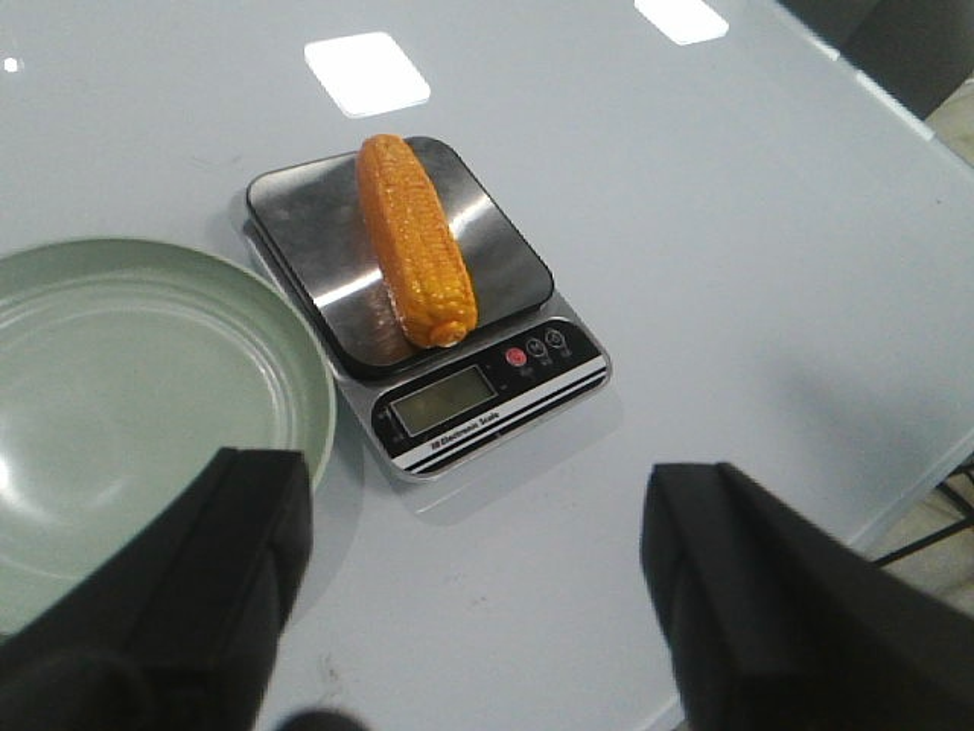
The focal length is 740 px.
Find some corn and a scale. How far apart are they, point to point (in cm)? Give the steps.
Corn: at (417, 252), depth ~ 36.8 cm
Scale: at (434, 407), depth ~ 38.1 cm
Offset across the image ~ 7.8 cm
Depth offset = 38.1 - 36.8 = 1.3 cm
Total distance = sqrt(offset across the image**2 + depth offset**2) = sqrt(7.8**2 + 1.3**2) = 7.9 cm
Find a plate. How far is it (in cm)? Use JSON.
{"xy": [149, 354], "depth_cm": 37.8}
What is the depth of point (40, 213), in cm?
42.2
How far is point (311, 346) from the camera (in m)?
0.378
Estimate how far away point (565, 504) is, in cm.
39.7
